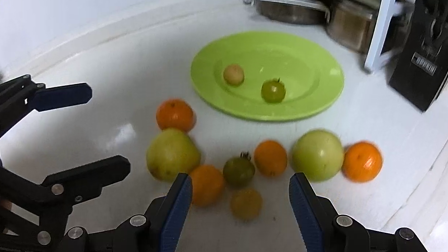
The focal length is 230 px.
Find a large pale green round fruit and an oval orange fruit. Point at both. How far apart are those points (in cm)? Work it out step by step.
Large pale green round fruit: pixel (319, 153), depth: about 18.3 cm
Oval orange fruit: pixel (364, 161), depth: about 18.1 cm
Difference in the image plane: about 4.6 cm
Depth difference = 18.3 - 18.1 = 0.2 cm
Total distance = sqrt(difference in the image plane^2 + depth difference^2) = sqrt(4.6^2 + 0.2^2) = 4.6 cm
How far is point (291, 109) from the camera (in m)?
0.254
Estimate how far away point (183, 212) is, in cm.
9.9
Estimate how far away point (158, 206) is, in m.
0.087
